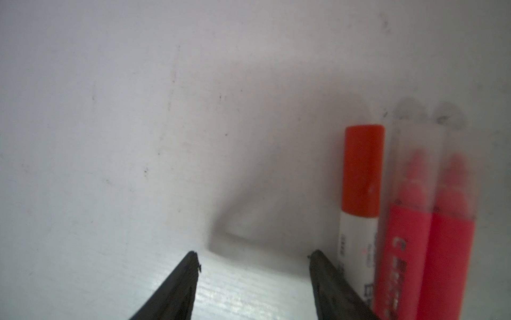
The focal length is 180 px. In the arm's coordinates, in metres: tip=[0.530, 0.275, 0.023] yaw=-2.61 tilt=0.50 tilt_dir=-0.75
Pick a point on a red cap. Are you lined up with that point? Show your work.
Red cap: at (362, 171)
Going straight down, the gripper lands at: (254, 252)
Offset right in the image ≈ 0.051 m
Offset up in the image ≈ 0.044 m
Image right, in the arm's axes = (cos(yaw), sin(yaw)) = (cos(-2.61), sin(-2.61)) = (-0.862, -0.507)
Image up, in the arm's axes = (-sin(yaw), cos(yaw)) = (0.507, -0.862)
Move = offset right × image right + offset up × image up = 0.051 × (-0.862, -0.507) + 0.044 × (0.507, -0.862) = (-0.022, -0.064) m
Goal = tip + move = (0.530, 0.275) + (-0.022, -0.064) = (0.508, 0.211) m
Distance to move = √((-0.022)² + (-0.064)²) = 0.068 m
Lined up (within 0.02 m)? 0.068 ≥ 0.02, so no
